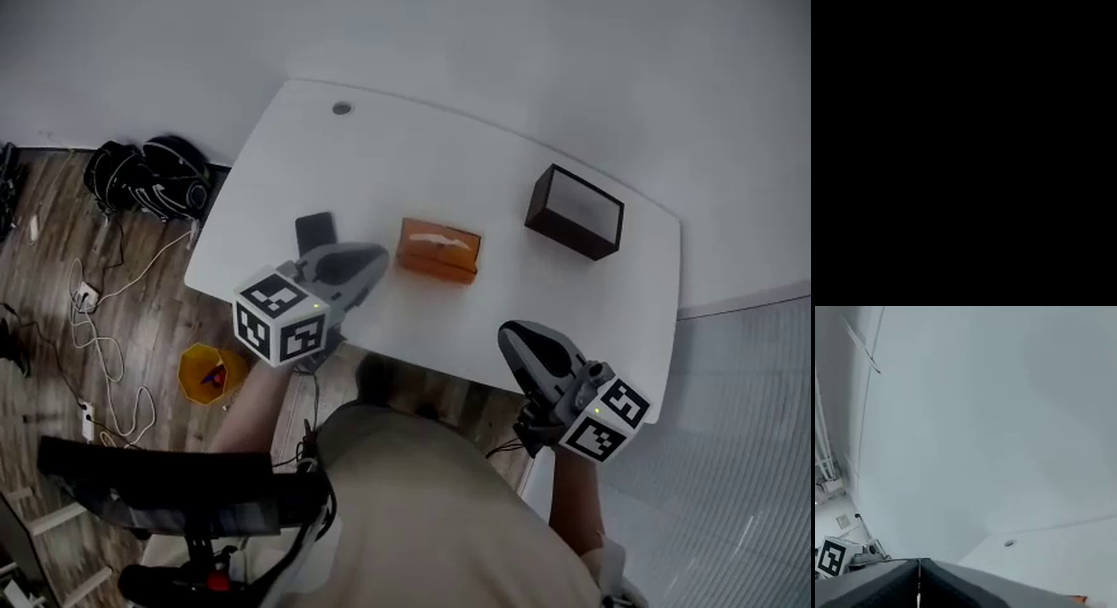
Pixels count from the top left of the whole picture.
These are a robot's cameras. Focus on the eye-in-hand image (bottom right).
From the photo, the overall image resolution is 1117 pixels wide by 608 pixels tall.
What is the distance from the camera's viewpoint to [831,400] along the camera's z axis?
8.194 feet

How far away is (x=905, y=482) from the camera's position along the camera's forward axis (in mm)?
1430

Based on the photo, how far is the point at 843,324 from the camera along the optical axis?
1.207 metres

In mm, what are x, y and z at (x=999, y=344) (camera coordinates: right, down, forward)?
(125, -370, 542)

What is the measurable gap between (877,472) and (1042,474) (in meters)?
1.926

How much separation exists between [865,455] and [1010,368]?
2.160m

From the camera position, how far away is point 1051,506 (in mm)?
613

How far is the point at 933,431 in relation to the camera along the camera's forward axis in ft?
3.053

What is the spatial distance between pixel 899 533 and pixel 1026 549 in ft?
7.084

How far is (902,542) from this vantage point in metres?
2.280

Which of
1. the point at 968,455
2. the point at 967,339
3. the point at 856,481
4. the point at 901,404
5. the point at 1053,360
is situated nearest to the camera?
the point at 1053,360

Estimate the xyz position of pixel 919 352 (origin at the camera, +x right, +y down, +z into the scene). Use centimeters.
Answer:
(-20.0, -52.7, 77.6)

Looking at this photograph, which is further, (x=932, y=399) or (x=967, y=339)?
(x=932, y=399)

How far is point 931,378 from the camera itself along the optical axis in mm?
799

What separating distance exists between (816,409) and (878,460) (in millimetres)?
1178

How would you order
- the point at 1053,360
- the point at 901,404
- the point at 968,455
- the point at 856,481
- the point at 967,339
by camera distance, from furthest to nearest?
1. the point at 856,481
2. the point at 901,404
3. the point at 968,455
4. the point at 967,339
5. the point at 1053,360

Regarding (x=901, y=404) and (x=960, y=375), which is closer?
(x=960, y=375)

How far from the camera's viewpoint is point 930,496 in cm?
120.6

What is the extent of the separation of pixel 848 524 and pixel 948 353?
7278 mm

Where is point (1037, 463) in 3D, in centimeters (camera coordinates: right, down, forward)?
(24.7, 1.9, 60.9)

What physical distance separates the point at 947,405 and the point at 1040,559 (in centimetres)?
71.2

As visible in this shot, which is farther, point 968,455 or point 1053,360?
point 968,455

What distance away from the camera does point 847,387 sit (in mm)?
1684
